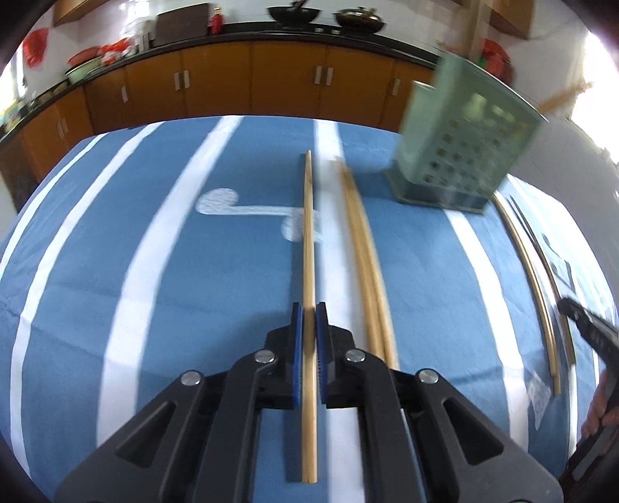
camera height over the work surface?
5.0 inches.
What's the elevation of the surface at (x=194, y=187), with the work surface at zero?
0.0 inches.
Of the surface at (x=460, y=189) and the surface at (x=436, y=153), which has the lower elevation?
The surface at (x=460, y=189).
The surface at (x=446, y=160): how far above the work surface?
2.1 inches.
